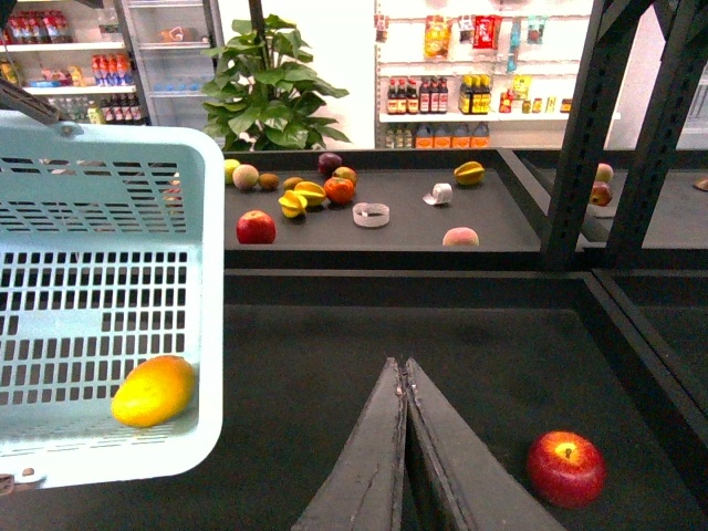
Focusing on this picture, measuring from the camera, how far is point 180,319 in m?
0.532

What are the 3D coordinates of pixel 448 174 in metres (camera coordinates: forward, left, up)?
(1.474, -0.314, 0.325)

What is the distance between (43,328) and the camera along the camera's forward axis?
1.641ft

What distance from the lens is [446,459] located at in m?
0.068

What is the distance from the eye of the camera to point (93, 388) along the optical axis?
49.4 cm

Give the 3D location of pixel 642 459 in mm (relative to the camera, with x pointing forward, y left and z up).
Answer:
(555, -366, -240)

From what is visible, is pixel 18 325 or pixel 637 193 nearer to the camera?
pixel 18 325

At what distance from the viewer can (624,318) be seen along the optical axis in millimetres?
709

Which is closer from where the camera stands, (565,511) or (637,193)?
(565,511)

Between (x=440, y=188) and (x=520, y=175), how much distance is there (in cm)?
25.4

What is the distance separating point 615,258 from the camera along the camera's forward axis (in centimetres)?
84.0

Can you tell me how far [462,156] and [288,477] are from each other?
49.77 inches

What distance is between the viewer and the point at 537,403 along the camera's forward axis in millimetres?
638

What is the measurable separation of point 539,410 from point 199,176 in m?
0.545

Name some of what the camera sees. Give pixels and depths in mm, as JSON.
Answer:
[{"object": "apple", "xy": [564, 468], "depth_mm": 481}]

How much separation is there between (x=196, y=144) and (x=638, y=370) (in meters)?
0.655

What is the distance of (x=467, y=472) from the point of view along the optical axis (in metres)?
0.065

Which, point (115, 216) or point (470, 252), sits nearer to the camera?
point (115, 216)
